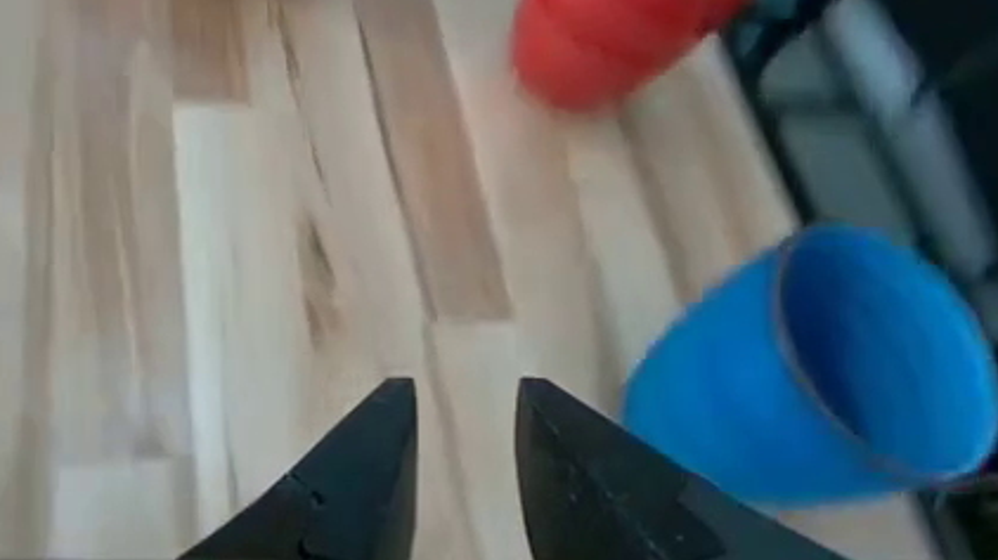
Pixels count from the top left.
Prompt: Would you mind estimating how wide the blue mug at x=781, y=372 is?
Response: Approximately 8.3 centimetres.

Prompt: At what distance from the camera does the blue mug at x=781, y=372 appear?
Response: Maybe 22.4 centimetres.

